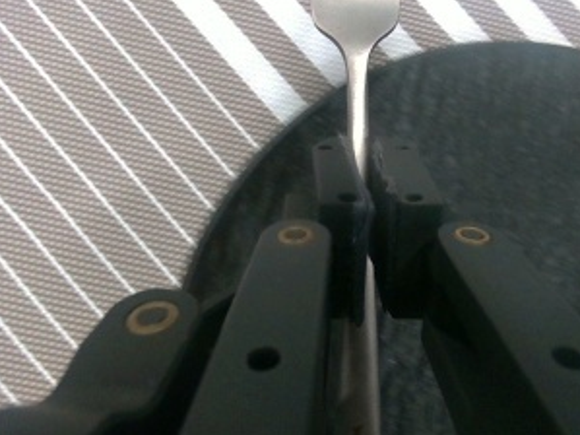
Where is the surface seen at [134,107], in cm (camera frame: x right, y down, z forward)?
(-5.3, -3.8, 15.1)

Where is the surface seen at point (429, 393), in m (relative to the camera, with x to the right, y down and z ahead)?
(0.044, 0.056, 0.130)

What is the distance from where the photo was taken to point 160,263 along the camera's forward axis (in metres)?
0.148

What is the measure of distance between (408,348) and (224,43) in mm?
122

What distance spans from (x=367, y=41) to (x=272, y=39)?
4.9cm

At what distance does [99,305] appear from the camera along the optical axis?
148 millimetres

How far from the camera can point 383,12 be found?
0.114 m

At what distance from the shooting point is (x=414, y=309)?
0.087 m

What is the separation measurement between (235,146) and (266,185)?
3.1 centimetres

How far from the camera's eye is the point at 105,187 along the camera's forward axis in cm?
15.0

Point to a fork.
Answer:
(355, 18)

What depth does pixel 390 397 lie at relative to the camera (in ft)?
0.428

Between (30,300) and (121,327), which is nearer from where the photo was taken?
(121,327)

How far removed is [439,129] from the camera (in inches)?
5.07

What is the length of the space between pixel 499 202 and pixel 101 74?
0.142m

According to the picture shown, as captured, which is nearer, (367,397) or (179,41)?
(367,397)

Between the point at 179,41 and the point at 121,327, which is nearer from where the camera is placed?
the point at 121,327

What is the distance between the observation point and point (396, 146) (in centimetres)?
10.1
